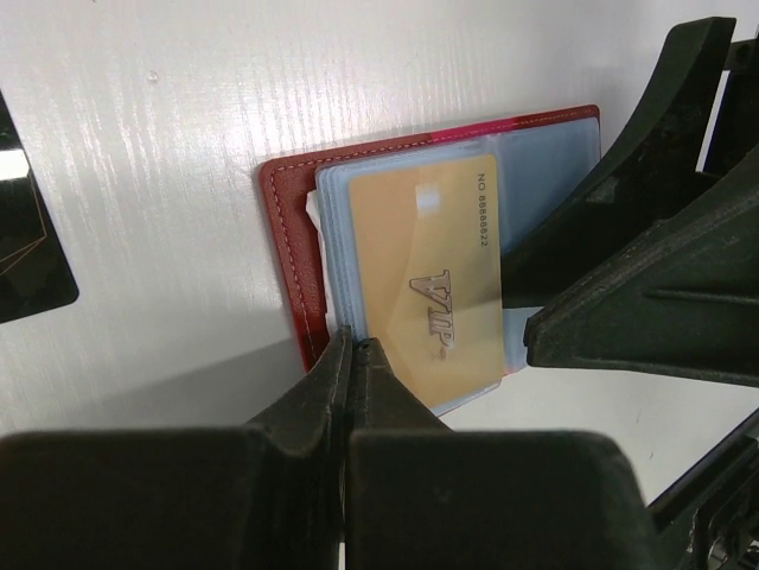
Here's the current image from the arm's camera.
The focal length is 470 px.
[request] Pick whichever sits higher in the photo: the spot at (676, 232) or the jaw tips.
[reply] The spot at (676, 232)
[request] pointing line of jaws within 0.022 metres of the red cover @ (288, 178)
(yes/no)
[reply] No
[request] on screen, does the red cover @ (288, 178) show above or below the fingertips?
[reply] Above
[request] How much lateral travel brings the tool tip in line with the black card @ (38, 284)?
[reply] Left by 0.074 metres
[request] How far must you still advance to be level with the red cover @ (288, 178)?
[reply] Roughly 0.030 metres
